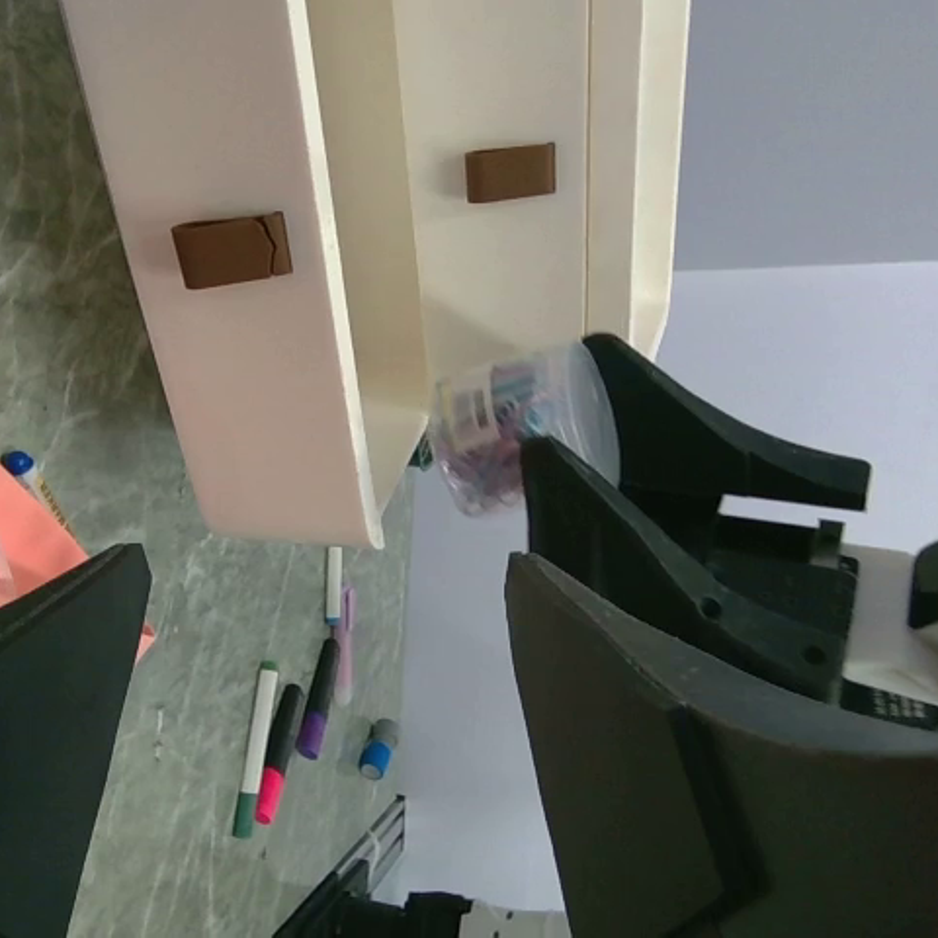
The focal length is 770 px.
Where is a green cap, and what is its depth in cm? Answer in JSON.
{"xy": [243, 829], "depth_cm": 53.7}
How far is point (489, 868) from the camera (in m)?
0.979
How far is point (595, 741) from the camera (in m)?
0.096
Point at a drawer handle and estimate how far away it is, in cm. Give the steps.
Pixel: (221, 253)
Edge pixels: (178, 259), (288, 240)
Size in pixels = sqrt((288 - 178)^2 + (259 - 240)^2) = 112 px
Real size: about 3.7 cm
Depth = focal length * real size / size in pixels = 770 * 3.7 / 112 = 25.4 cm
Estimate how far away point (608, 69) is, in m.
0.294
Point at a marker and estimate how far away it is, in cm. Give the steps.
Pixel: (290, 702)
Edge pixels: (260, 824), (295, 685)
Size in pixels = sqrt((295 - 260)^2 + (824 - 685)^2) = 143 px
Real size: about 10.8 cm
Depth = focal length * real size / size in pixels = 770 * 10.8 / 143 = 58.2 cm
